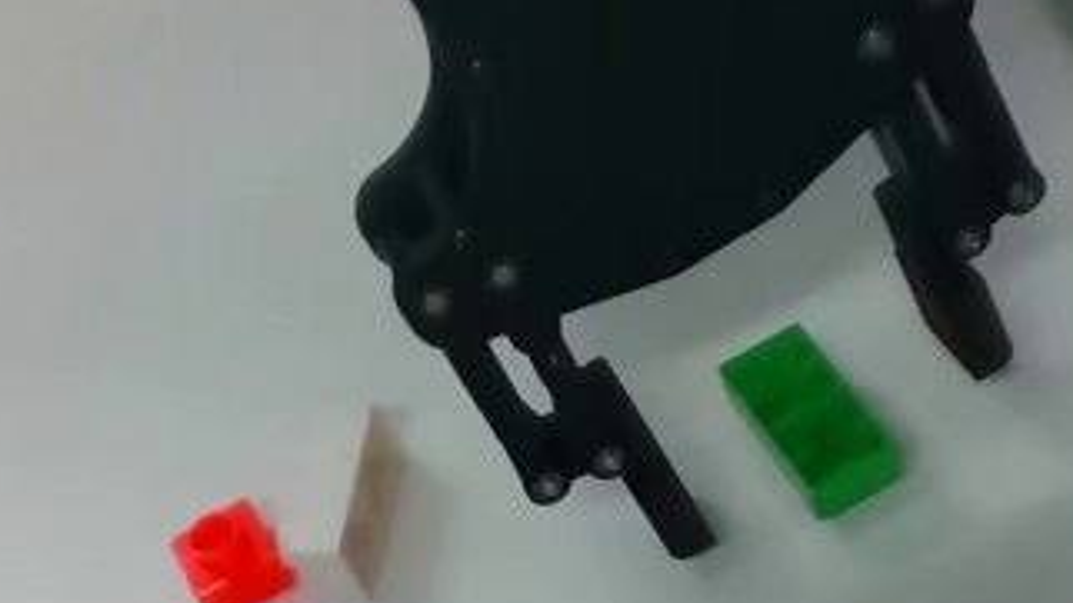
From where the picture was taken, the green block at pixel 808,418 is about 32.0 centimeters away.
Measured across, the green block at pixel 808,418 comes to 1.6 centimeters.
